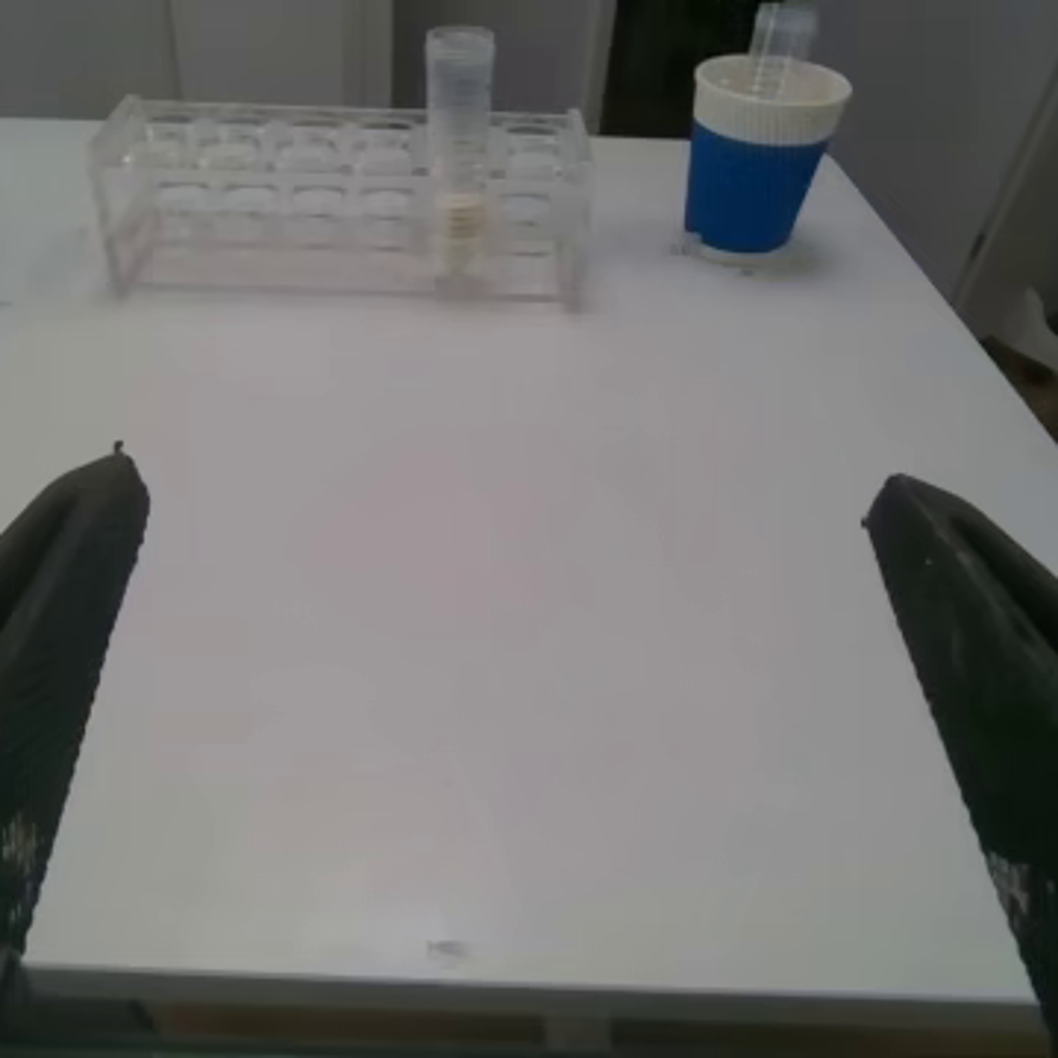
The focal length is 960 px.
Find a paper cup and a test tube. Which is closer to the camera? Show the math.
Paper cup: pixel (759, 136), depth: about 47.5 cm
Test tube: pixel (465, 57), depth: about 42.9 cm
Comparison: 42.9 < 47.5
Answer: test tube
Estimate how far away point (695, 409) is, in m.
0.417
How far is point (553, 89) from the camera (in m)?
1.192
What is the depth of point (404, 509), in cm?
36.5
